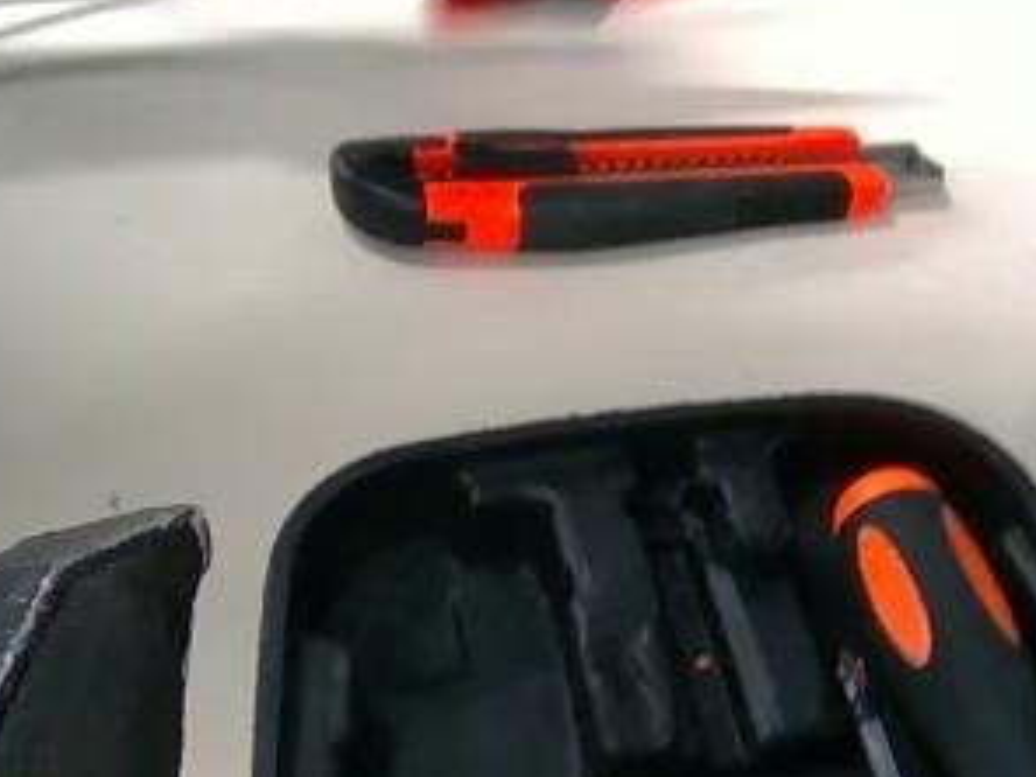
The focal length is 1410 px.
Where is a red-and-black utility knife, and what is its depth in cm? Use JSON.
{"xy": [505, 194], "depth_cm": 32.6}
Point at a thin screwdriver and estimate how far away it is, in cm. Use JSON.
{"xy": [950, 656], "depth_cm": 22.9}
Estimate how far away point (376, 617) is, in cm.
24.3
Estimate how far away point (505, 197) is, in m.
0.326
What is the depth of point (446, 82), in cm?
38.2
